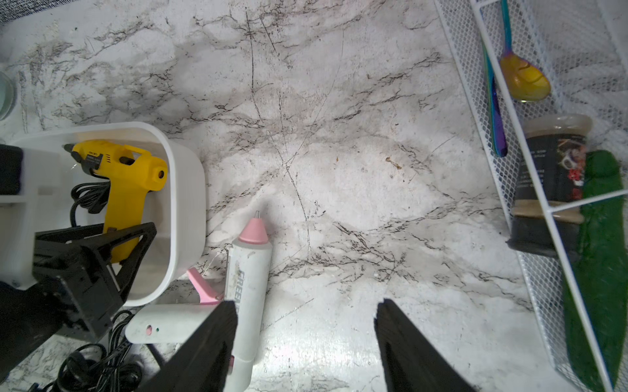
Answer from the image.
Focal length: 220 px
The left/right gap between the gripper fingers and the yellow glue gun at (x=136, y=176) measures 18.5 centimeters left.
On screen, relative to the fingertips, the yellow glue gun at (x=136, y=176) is higher.
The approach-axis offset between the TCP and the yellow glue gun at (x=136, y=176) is 15.4 centimeters.
